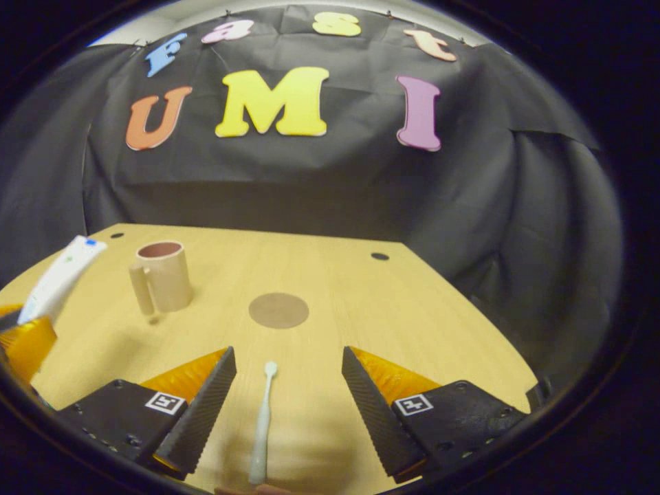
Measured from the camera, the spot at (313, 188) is 66.2cm away.
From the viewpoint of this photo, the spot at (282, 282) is 41.6cm away.
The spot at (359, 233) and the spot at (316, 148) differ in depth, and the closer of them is the spot at (316, 148).
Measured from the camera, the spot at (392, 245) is 71.7cm away.
